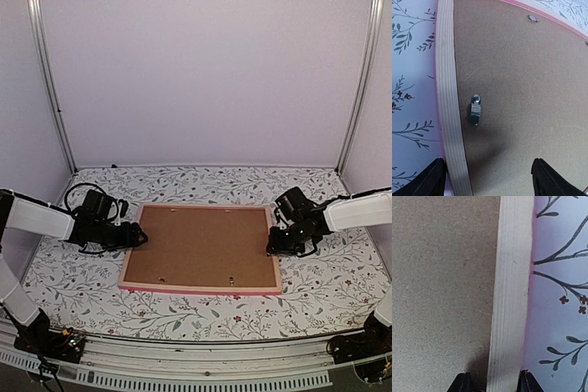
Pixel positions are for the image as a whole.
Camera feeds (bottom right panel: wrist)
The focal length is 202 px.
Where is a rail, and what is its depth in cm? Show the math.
Location: (512, 256)
Edges: (494, 278), (529, 280)
Apparent size = √((529 - 494)² + (280 - 278)²) = 35 px
Physical size ≈ 1.6 cm
Distance from the camera = focal length × physical size / apparent size = 202 × 1.6 / 35 = 9.2 cm
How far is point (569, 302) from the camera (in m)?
0.093
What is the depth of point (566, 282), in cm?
9.3
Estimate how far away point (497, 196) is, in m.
0.095
